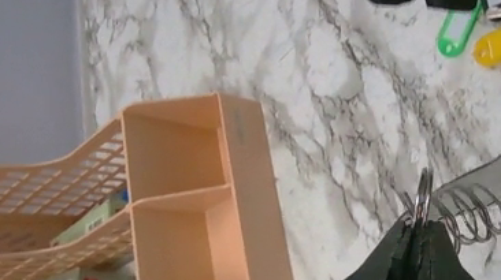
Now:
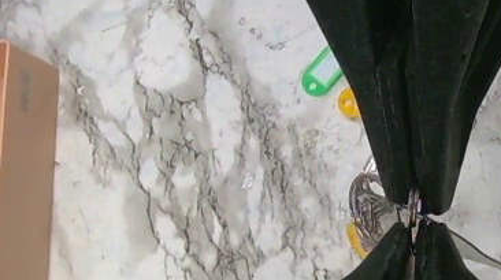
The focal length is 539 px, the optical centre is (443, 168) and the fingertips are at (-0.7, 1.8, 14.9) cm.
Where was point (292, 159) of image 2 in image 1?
[447, 124]
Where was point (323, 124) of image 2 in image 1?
[467, 82]
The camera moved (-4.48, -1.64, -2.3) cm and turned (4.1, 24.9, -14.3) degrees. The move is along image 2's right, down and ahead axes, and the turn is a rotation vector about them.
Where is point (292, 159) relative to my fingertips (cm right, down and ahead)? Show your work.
Same point in image 1: (447, 124)
Lens distortion: small
With the camera's turn undone = (447, 124) rotated by (-4.1, -24.9, 14.3) degrees = (208, 132)
Parallax in x = 208 - 292 = -84 px
Pixels from centre = 208 - 443 = -235 px
Depth = (focal length * move right - pixels from centre * move ahead) / parallax = (539 * (-4.48) - (-235) * (-2.3)) / (-84) = (-2414.72 - 540.5) / (-84) = -2955.22 / (-84) = 35.2 cm
Right of the camera = (x - centre x) * depth / focal length = (292 - 443) * 35.2 / 539 = -9.9 cm
Down from the camera = (y - centre y) * depth / focal length = (159 - 168) * 35.2 / 539 = -0.6 cm
From the fingertips = (right, down, depth) - fingertips = (-9.9, -0.6, 35.2) - (-0.7, 1.8, 14.9) = (-9.2, -2.4, 20.3) cm
Would closing now pinch that exact spot? no
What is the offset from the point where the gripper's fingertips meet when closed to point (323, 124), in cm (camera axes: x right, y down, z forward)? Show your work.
Same point in image 1: (467, 82)
Lens distortion: small
With the camera's turn undone = (467, 82) rotated by (-4.1, -24.9, 14.3) degrees = (243, 95)
Parallax in x = 243 - 323 = -80 px
Pixels from centre = 243 - 443 = -200 px
Depth = (focal length * move right - pixels from centre * move ahead) / parallax = (539 * (-4.48) - (-200) * (-2.3)) / (-80) = (-2414.72 - 460) / (-80) = -2874.72 / (-80) = 35.9 cm
Right of the camera = (x - centre x) * depth / focal length = (323 - 443) * 35.9 / 539 = -8.0 cm
Down from the camera = (y - centre y) * depth / focal length = (124 - 168) * 35.9 / 539 = -2.9 cm
From the fingertips = (right, down, depth) - fingertips = (-8.0, -2.9, 35.9) - (-0.7, 1.8, 14.9) = (-7.3, -4.7, 21.0) cm
Would closing now pinch that exact spot? no
